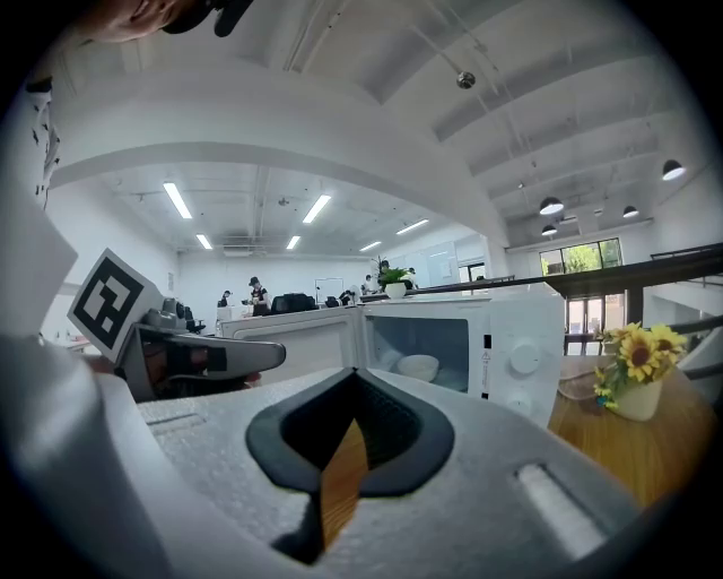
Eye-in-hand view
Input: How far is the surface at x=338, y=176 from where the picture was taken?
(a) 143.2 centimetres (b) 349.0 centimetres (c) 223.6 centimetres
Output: (a) 143.2 centimetres
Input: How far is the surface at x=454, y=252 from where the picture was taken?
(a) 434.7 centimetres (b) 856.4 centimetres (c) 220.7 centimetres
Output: (a) 434.7 centimetres
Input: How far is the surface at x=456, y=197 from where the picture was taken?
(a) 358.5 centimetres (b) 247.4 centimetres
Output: (b) 247.4 centimetres
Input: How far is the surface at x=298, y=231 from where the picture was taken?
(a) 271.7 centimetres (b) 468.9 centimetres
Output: (b) 468.9 centimetres
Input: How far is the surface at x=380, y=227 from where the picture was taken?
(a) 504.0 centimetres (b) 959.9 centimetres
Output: (a) 504.0 centimetres
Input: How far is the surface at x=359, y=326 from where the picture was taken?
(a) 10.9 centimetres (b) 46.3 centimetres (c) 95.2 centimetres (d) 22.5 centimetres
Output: (b) 46.3 centimetres
